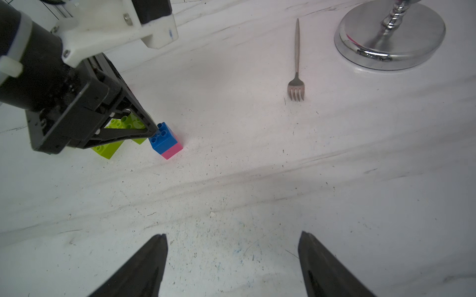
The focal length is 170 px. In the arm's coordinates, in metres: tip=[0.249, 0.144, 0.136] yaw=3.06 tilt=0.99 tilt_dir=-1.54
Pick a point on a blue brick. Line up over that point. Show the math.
Blue brick: pixel (162, 140)
Where the gripper would land: (250, 247)
Offset right in the picture: about -0.119 m
Offset up in the picture: about 0.128 m
Picture right, in the arm's axes = (cos(yaw), sin(yaw)) = (cos(3.06), sin(3.06)) = (-0.997, 0.082)
Picture up, in the arm's axes = (-sin(yaw), cos(yaw)) = (-0.082, -0.997)
Move = offset right * picture right + offset up * picture up = -0.119 * (-0.997, 0.082) + 0.128 * (-0.082, -0.997) = (0.108, -0.137) m
Goal = tip + move = (0.249, 0.144) + (0.108, -0.137) = (0.357, 0.007) m
Distance to move = sqrt(0.108^2 + (-0.137)^2) = 0.174 m
Lined up already (within 0.02 m)? 0.174 >= 0.02, so no
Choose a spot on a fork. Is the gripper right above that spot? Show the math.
Fork: pixel (296, 85)
Where the gripper would land: (250, 247)
Offset right in the picture: about 0.092 m
Offset up in the picture: about 0.227 m
Picture right, in the arm's axes = (cos(yaw), sin(yaw)) = (cos(3.06), sin(3.06)) = (-0.997, 0.082)
Picture up, in the arm's axes = (-sin(yaw), cos(yaw)) = (-0.082, -0.997)
Move = offset right * picture right + offset up * picture up = 0.092 * (-0.997, 0.082) + 0.227 * (-0.082, -0.997) = (-0.110, -0.219) m
Goal = tip + move = (0.249, 0.144) + (-0.110, -0.219) = (0.139, -0.075) m
Distance to move = sqrt((-0.110)^2 + (-0.219)^2) = 0.245 m
Lined up (within 0.02 m)? 0.245 >= 0.02, so no
